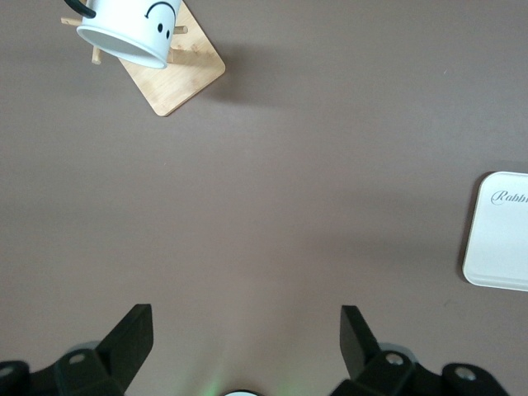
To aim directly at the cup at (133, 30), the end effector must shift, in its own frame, up.
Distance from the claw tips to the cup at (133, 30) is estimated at 30.3 cm.
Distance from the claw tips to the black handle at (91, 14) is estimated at 32.4 cm.
